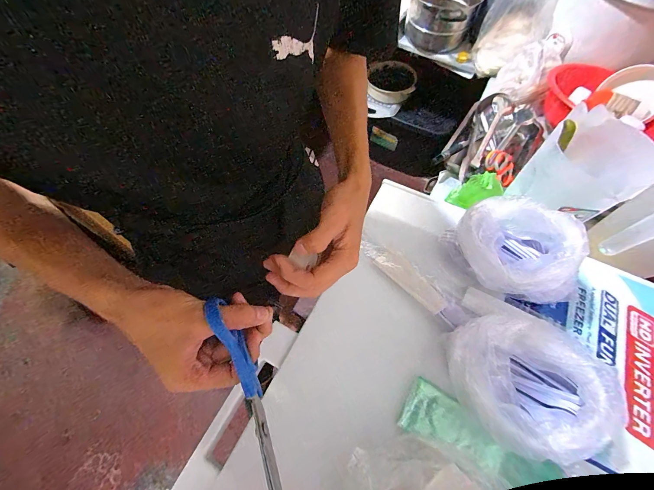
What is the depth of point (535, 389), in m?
0.32
